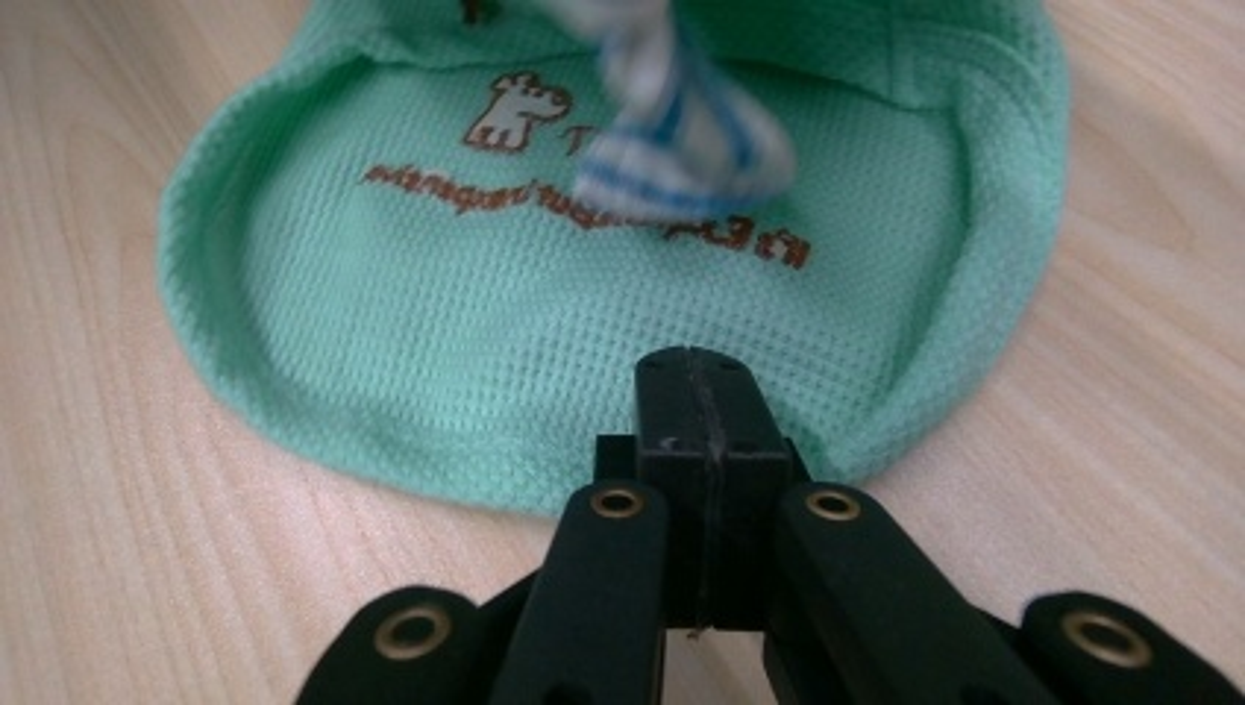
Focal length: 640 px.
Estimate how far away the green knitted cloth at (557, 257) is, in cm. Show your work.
Physical size ≈ 16.6 cm
Opposite edges: (160, 257), (1046, 257)
Apparent size = 1046 − 160 = 886 px
Distance = focal length × physical size / apparent size = 640 × 16.6 / 886 = 12.0 cm
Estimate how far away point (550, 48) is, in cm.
14.2
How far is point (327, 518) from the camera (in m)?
0.12
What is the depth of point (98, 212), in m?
0.15
